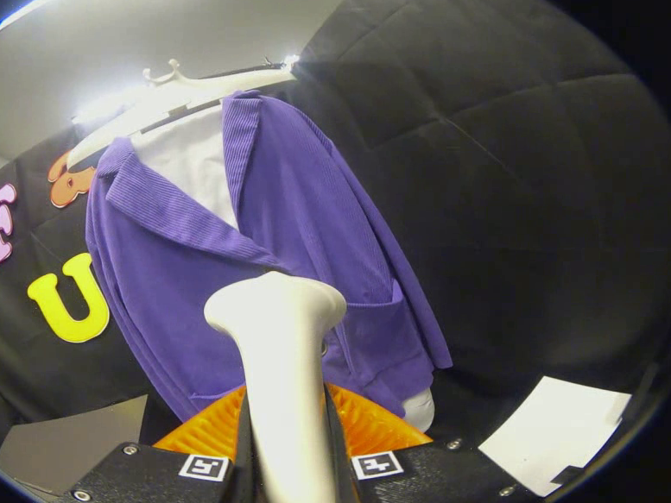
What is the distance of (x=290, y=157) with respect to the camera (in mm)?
342

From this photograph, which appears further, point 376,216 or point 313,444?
point 376,216

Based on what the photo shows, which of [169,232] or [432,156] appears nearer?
[169,232]

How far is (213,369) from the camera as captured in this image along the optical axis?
1.013ft

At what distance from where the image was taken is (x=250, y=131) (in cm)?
31.6

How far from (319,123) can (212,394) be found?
45.72 inches

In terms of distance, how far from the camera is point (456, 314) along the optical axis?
0.826 meters

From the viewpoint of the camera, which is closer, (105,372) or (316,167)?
(316,167)

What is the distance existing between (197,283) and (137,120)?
29.6 cm

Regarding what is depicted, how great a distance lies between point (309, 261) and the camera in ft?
1.125

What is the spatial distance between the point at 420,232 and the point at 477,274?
0.235 metres

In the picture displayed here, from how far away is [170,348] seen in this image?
29.0 centimetres

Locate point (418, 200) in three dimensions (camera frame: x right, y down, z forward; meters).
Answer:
(0.251, -0.174, 0.813)

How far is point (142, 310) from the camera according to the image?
0.913 feet

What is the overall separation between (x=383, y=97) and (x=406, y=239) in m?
0.529

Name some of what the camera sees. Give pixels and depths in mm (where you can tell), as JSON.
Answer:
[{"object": "hanger", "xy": [177, 103]}, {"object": "purple jacket", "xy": [296, 226], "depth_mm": 345}]

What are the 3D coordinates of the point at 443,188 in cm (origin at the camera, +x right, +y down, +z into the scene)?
(29.7, -19.5, 71.6)

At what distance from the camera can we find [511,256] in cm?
61.0
